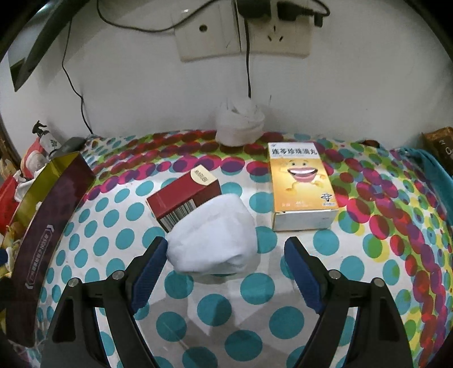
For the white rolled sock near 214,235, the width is 5.9 cm.
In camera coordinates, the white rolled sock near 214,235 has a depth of 9.7 cm.
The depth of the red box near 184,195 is 13.9 cm.
